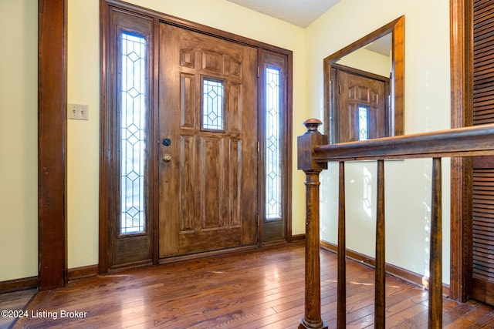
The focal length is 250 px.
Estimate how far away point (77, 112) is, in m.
1.807
